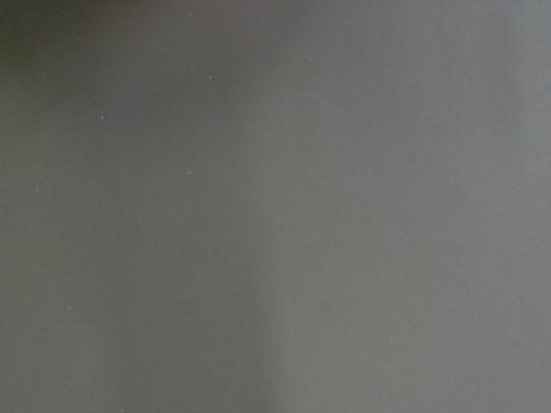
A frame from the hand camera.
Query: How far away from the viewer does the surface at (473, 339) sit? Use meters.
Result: 0.346 meters.
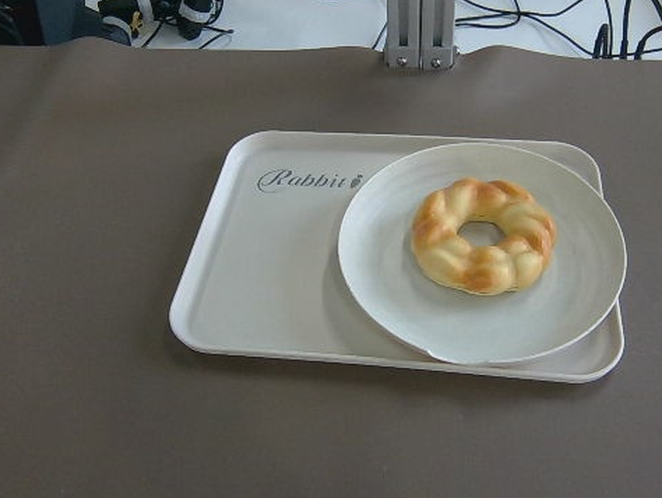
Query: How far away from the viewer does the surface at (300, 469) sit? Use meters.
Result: 0.388 meters.
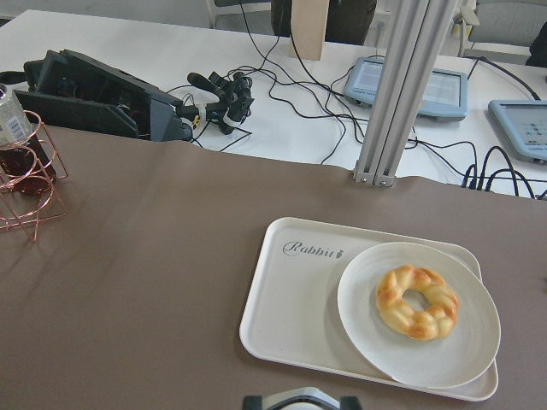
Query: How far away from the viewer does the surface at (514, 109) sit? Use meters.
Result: 0.965 meters.
